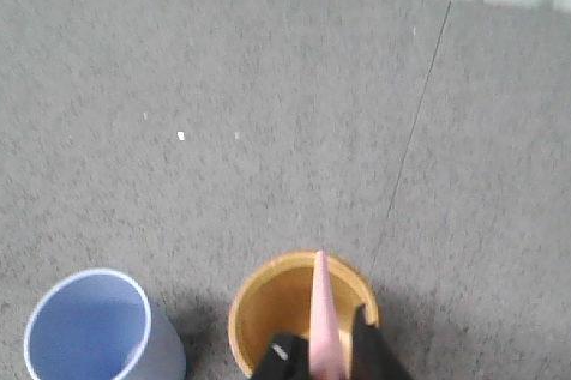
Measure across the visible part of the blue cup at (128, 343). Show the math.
Actual span ≈ 10.3 cm
Endpoints: (30, 320), (184, 357)
Span in the image = √((184 - 30)² + (357 - 320)²) = 158 px
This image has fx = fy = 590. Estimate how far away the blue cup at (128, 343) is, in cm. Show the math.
Distance from the camera = focal length × actual span / span in the image = 590 × 10.3 / 158 = 38.5 cm
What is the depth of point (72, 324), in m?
0.390
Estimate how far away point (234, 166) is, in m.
0.529
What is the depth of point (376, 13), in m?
0.591
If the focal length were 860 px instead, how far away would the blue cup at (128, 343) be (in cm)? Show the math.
Distance from the camera = focal length × actual span / span in the image = 860 × 10.3 / 158 = 56.1 cm
